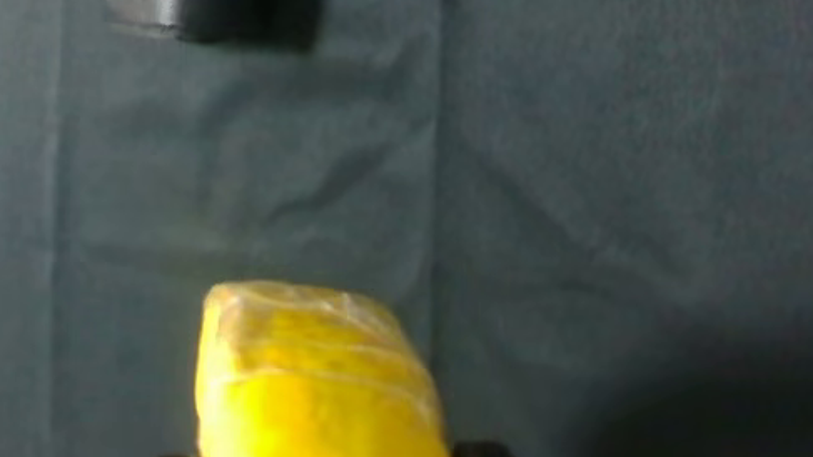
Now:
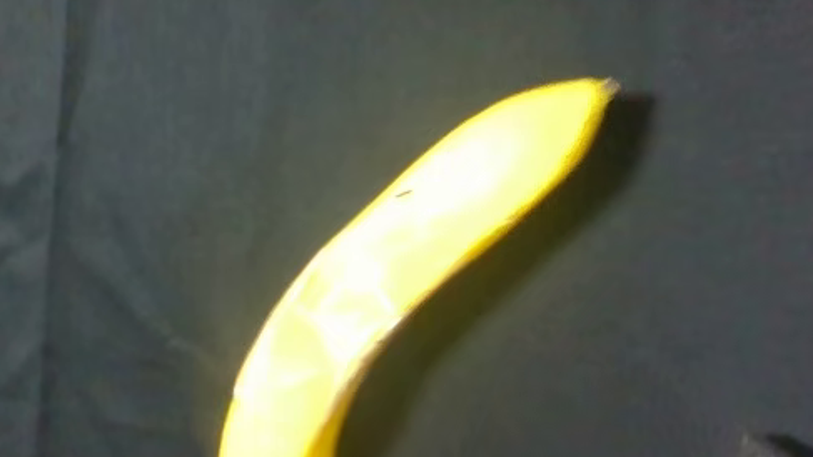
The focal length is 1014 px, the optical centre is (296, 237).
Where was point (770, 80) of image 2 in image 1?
out of view
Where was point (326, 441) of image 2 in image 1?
out of view
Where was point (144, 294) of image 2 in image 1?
[561, 191]
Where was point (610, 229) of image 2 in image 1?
out of view
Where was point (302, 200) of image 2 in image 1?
[807, 29]
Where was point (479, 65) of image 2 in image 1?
out of view
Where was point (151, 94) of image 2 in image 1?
out of view
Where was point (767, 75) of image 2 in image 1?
out of view
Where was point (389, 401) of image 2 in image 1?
out of view
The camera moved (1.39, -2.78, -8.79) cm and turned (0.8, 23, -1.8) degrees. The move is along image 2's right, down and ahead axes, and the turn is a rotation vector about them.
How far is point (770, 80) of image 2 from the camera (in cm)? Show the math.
Match in image 1: out of view, so can't triangulate
Depth: about 28.6 cm
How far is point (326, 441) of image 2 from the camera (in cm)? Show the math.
Match in image 1: out of view, so can't triangulate
Depth: about 31.6 cm
